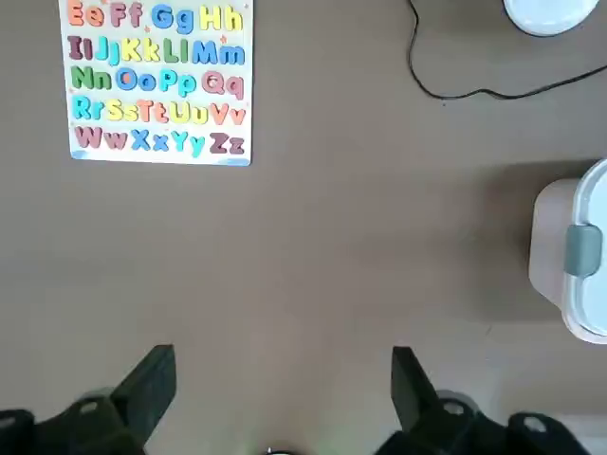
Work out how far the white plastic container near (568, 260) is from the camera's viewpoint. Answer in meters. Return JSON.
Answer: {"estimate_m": 0.478}
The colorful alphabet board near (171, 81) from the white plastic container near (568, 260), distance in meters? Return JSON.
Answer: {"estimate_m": 0.626}
